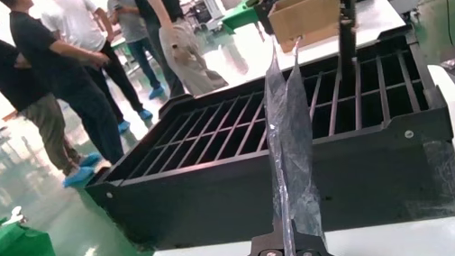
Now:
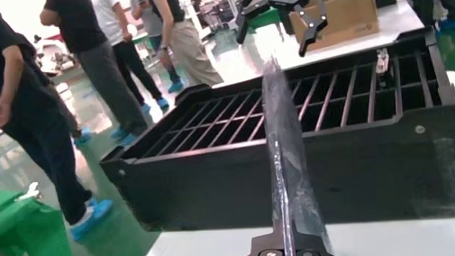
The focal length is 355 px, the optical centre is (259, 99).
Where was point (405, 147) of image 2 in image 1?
[396, 152]
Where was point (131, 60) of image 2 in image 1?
[112, 67]
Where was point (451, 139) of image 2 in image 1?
[440, 141]
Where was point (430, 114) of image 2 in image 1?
[418, 119]
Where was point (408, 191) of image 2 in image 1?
[401, 194]
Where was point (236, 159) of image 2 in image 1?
[225, 174]
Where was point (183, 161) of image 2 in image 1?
[171, 180]
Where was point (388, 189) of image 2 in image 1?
[381, 194]
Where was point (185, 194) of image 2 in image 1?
[176, 212]
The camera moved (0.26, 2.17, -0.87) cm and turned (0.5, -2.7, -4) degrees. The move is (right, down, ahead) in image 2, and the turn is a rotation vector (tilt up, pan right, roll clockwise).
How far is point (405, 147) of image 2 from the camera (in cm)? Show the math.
In image 1: (396, 152)
Lens distortion: small
With the camera's turn undone = (396, 152) rotated by (-0.5, 2.7, 4) degrees = (412, 166)
Disparity in y = 166 − 147 = 19 px
Pixels from centre = 166 − 99 = 67 px
Depth = (focal length × move down − pixels from centre × move ahead) ÷ disparity = (355 × 2.17 − 67 × (-0.87)) ÷ 19 = (770.35 − (-58.29)) ÷ 19 = 828.64 ÷ 19 = 43.6 cm
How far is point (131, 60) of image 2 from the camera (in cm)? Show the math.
In image 1: (112, 67)
Lens distortion: small
With the camera's turn undone = (112, 67) rotated by (-0.5, 2.7, 4) degrees = (134, 61)
Disparity in x = 134 − 131 = 3 px, too small to triangulate
Depth by eye ≈ 369.7 cm
